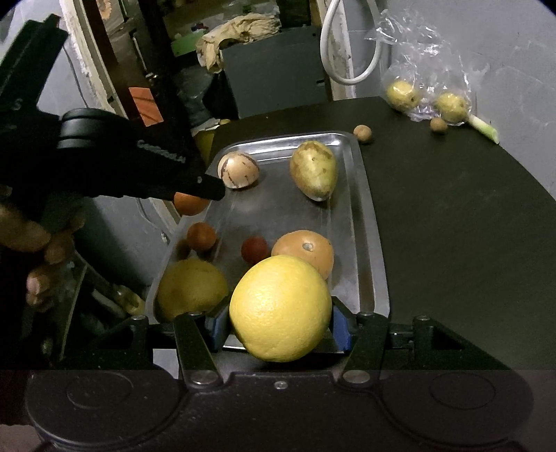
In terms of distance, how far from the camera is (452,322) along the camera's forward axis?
6.39 inches

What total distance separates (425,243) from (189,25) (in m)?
2.10

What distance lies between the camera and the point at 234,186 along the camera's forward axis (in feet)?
1.03

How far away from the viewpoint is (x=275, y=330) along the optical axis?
10.9cm

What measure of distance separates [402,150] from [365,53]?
514mm

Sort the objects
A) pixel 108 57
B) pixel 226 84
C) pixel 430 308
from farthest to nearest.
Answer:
pixel 226 84, pixel 108 57, pixel 430 308

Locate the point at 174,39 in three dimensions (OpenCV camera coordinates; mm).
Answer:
(-773, -1437, 1334)

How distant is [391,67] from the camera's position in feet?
1.24

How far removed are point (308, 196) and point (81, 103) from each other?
830 millimetres

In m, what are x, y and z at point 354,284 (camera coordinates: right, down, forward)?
(0.059, 0.037, 0.205)

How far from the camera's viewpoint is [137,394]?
0.04 m

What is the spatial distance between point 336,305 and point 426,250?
0.14 meters

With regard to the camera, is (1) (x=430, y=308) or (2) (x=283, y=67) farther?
(2) (x=283, y=67)

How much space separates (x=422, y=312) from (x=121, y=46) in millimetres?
1788

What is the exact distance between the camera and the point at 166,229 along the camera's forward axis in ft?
3.34

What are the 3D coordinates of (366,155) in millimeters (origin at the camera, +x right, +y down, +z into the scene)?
(115, -113, 327)

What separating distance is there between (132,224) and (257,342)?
3.428ft

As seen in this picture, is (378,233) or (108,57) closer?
(378,233)

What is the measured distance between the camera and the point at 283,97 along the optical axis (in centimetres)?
105.9

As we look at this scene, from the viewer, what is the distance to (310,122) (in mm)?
423

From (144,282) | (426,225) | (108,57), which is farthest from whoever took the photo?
(144,282)

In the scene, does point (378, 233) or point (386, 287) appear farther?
point (378, 233)

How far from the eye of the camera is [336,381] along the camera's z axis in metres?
0.05
